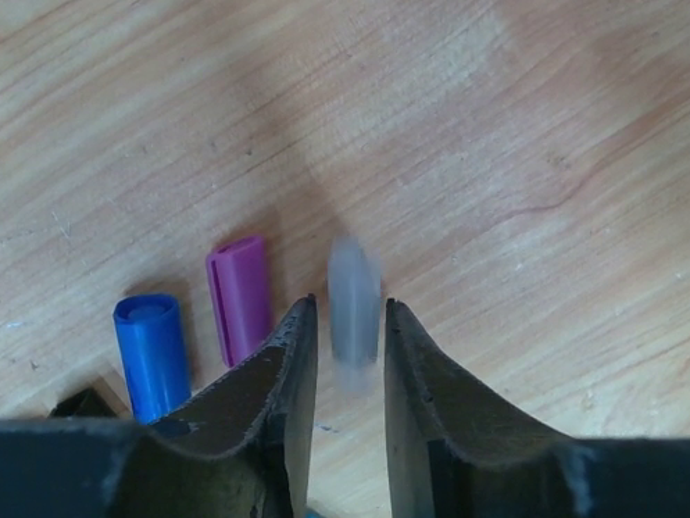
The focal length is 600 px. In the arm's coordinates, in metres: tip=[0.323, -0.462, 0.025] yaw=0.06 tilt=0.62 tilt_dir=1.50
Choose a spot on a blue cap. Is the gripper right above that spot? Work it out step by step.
Blue cap: at (149, 327)
Where the gripper would land: (350, 302)
Error right in the picture ≈ -0.048 m
Error up in the picture ≈ 0.000 m
Picture right, in the arm's axes = (cos(yaw), sin(yaw)) = (cos(0.06), sin(0.06)) = (0.998, 0.060)
Picture up, in the arm's axes = (-sin(yaw), cos(yaw)) = (-0.060, 0.998)
Move = error right × picture right + error up × picture up = -0.048 × (0.998, 0.060) + 0.000 × (-0.060, 0.998) = (-0.048, -0.003) m
New position = tip + move = (0.323, -0.462) + (-0.048, -0.003) = (0.275, -0.465) m
Distance to move = √((-0.048)² + (-0.003)²) = 0.048 m
Lined up (within 0.02 m)? 0.048 ≥ 0.02, so no
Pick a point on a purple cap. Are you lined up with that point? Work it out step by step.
Purple cap: at (238, 277)
Where the gripper would land: (350, 302)
Error right in the picture ≈ -0.027 m
Error up in the picture ≈ 0.011 m
Picture right, in the arm's axes = (cos(yaw), sin(yaw)) = (cos(0.06), sin(0.06)) = (0.998, 0.060)
Picture up, in the arm's axes = (-sin(yaw), cos(yaw)) = (-0.060, 0.998)
Move = error right × picture right + error up × picture up = -0.027 × (0.998, 0.060) + 0.011 × (-0.060, 0.998) = (-0.028, 0.009) m
New position = tip + move = (0.323, -0.462) + (-0.028, 0.009) = (0.295, -0.453) m
Distance to move = √((-0.028)² + 0.009²) = 0.029 m
Lined up (within 0.02 m)? 0.029 ≥ 0.02, so no
